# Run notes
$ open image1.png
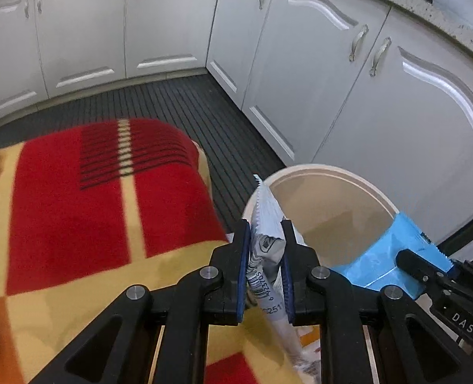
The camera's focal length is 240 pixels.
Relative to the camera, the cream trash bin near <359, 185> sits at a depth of 0.344 m.
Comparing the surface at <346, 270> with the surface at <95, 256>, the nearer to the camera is the surface at <95, 256>.
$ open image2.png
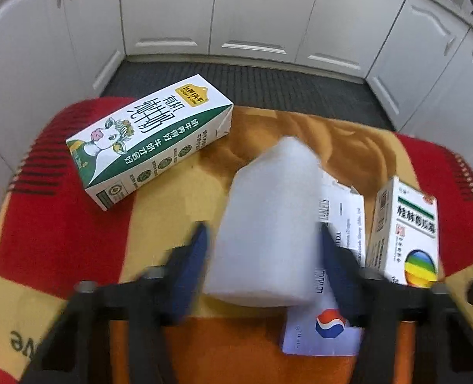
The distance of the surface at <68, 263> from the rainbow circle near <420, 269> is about 0.234 m.
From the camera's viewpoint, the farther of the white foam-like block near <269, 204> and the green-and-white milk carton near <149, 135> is the green-and-white milk carton.
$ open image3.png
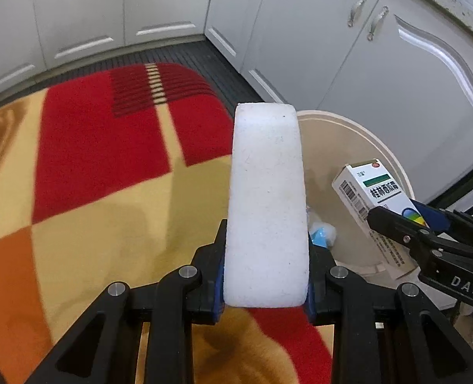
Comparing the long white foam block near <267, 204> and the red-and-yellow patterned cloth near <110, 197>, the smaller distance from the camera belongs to the long white foam block.
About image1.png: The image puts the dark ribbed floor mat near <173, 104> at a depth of 1.079 m.
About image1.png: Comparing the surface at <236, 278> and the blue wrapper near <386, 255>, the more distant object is the blue wrapper near <386, 255>.
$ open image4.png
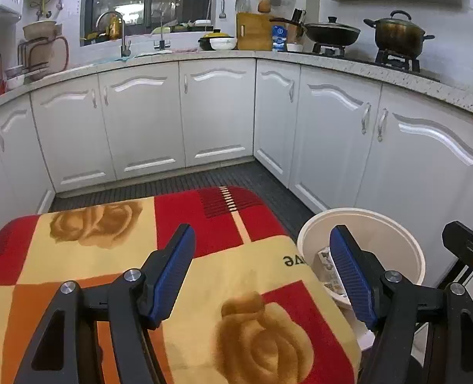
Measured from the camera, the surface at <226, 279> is 0.283 m away.
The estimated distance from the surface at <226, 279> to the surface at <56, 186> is 1.466 m.
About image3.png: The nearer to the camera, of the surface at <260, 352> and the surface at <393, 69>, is the surface at <260, 352>.
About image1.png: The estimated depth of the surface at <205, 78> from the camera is 1.247 m.
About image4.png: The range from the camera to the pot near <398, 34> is 0.602 m.
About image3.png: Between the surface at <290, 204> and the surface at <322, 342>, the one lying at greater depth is the surface at <322, 342>.
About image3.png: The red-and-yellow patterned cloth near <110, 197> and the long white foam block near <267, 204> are 0.126 m apart.
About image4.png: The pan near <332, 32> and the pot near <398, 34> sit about 0.408 m from each other.
